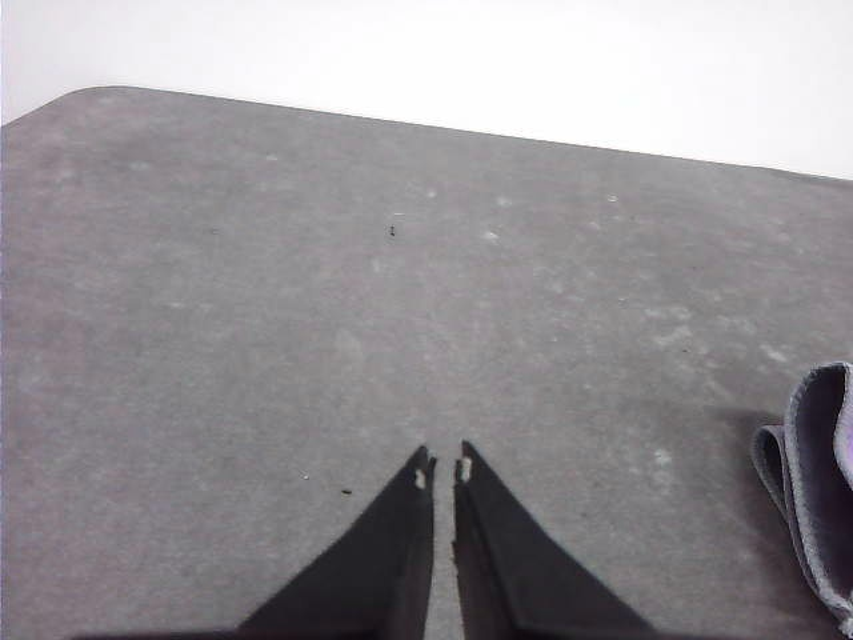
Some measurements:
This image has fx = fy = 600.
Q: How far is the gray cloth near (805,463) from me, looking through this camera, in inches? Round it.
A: 10
